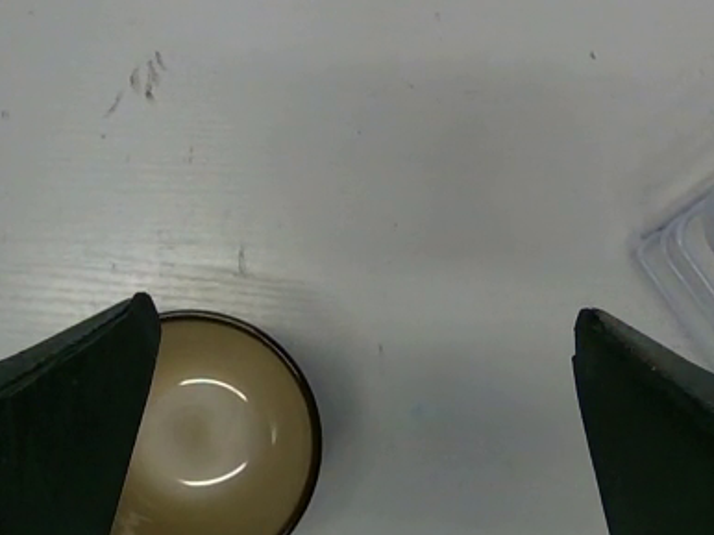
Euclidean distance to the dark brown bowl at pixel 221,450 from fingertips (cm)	23
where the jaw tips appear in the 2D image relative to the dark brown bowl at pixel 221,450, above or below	above
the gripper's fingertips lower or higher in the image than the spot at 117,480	higher
